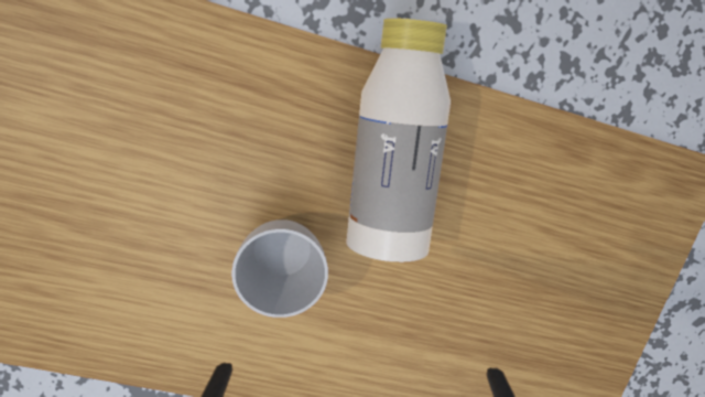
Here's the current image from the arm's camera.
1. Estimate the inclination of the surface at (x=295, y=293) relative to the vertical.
~10°
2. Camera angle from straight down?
~17°
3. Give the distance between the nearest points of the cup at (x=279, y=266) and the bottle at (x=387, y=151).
~0.013 m
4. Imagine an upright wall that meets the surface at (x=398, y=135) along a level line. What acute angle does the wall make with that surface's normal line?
~16°
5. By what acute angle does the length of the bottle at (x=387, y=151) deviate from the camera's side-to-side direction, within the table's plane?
~84°
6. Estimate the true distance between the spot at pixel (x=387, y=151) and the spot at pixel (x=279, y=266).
~0.096 m
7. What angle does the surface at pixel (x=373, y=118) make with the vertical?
~39°
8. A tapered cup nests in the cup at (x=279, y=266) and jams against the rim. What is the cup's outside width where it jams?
~0.044 m
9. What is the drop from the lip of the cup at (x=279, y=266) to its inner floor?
~0.034 m
